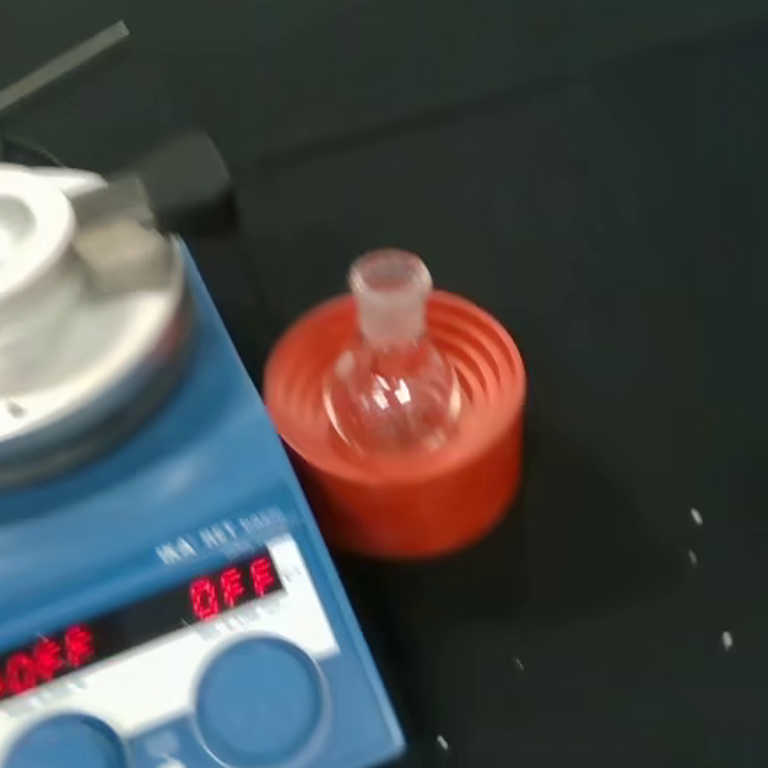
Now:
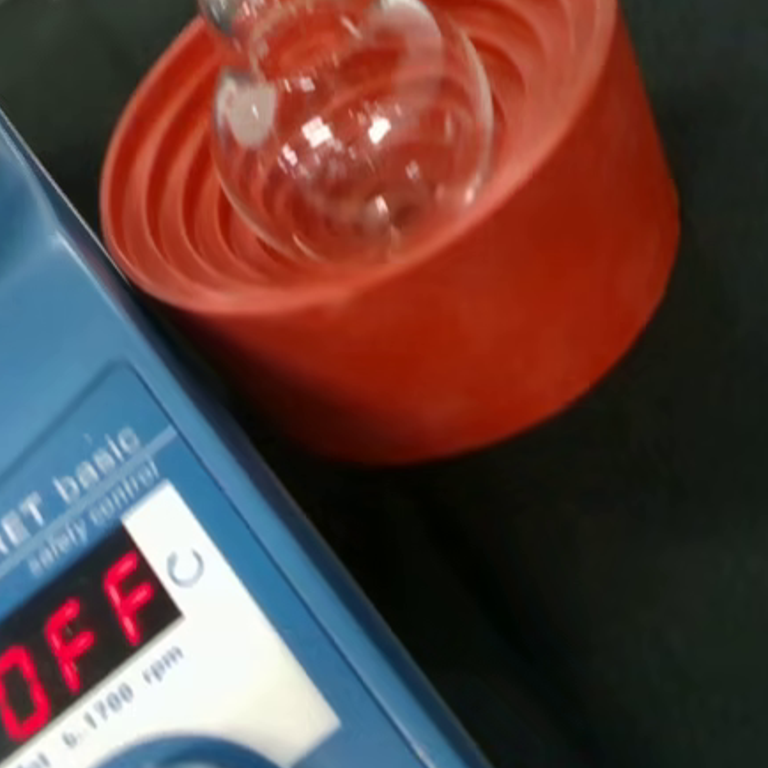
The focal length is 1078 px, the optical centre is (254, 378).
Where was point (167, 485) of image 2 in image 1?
[290, 538]
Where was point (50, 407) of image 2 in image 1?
[245, 488]
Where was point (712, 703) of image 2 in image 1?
[467, 693]
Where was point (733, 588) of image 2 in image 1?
[489, 652]
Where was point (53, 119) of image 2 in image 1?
hidden
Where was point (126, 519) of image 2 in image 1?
[270, 547]
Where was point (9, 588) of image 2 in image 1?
[215, 560]
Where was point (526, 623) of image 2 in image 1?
[401, 642]
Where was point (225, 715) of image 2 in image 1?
[294, 634]
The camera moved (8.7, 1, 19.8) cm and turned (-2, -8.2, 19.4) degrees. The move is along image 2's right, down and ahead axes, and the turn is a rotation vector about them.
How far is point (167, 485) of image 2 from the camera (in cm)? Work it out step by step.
Match in image 1: (290, 538)
Lens distortion: small
Without the rotation = (290, 538) rotated by (2, 8.2, -19.4) degrees = (489, 455)
Shift in x = 489 - 167 = 322 px
Pixels from centre = 489 - 254 = 235 px
Depth = (focal length * move right - pixels from centre * move ahead) / shift = (1078 * 8.7 - 235 * 19.8) / 322 = (9378.6 - 4653) / 322 = 4725.6 / 322 = 14.7 cm
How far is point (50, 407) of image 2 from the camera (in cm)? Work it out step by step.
Match in image 1: (245, 488)
Lens distortion: small
Without the rotation = (245, 488) rotated by (2, 8.2, -19.4) degrees = (428, 422)
Shift in x = 428 - 50 = 378 px
Pixels from centre = 428 - 254 = 174 px
Depth = (focal length * move right - pixels from centre * move ahead) / shift = (1078 * 8.7 - 174 * 19.8) / 378 = (9378.6 - 3445.2) / 378 = 5933.4 / 378 = 15.7 cm
